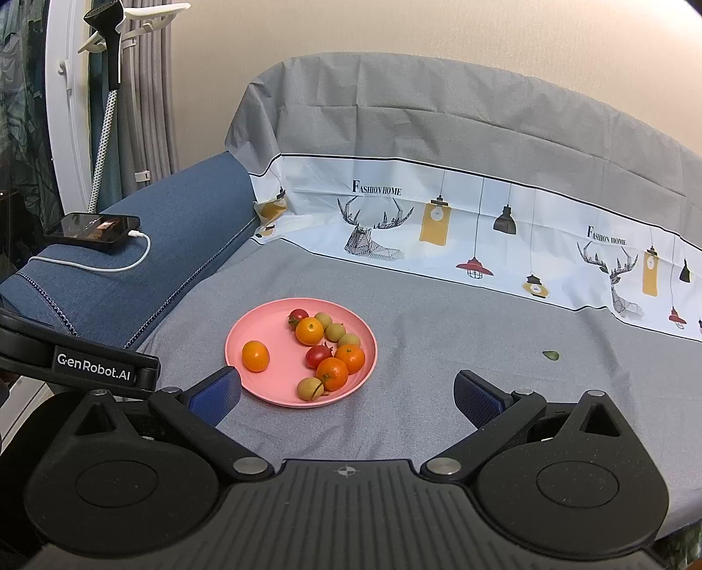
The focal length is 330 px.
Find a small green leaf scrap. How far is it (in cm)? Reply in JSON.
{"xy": [549, 355], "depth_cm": 45.4}
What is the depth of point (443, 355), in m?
0.453
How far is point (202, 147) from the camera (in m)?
0.990
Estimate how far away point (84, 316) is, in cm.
29.1
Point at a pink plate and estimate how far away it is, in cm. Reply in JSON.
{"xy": [263, 325], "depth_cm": 46.9}
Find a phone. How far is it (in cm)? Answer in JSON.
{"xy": [92, 231], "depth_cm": 34.7}
